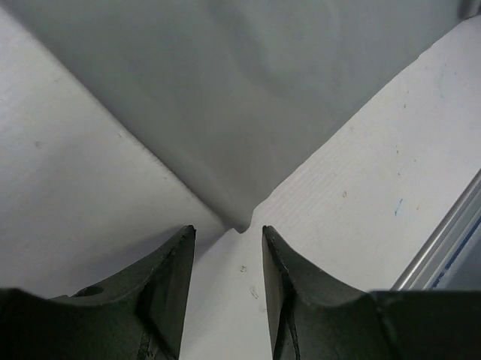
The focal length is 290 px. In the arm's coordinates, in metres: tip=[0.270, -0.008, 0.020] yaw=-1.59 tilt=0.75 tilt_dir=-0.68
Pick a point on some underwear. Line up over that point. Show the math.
Underwear: at (249, 97)
Going straight down, the gripper lands at: (218, 221)
Error right in the image ~ 0.019 m
Error up in the image ~ 0.064 m
Image right, in the arm's axes = (cos(yaw), sin(yaw)) = (cos(-1.59), sin(-1.59)) = (-0.019, -1.000)
Image up, in the arm's axes = (-sin(yaw), cos(yaw)) = (1.000, -0.019)
Move = error right * image right + error up * image up = 0.019 * (-0.019, -1.000) + 0.064 * (1.000, -0.019) = (0.064, -0.020) m
Target = tip + move = (0.270, -0.008) + (0.064, -0.020) = (0.334, -0.028) m
Length of the move = sqrt(0.064**2 + (-0.020)**2) = 0.067 m
Already lined up (within 0.02 m)? 0.067 >= 0.02, so no
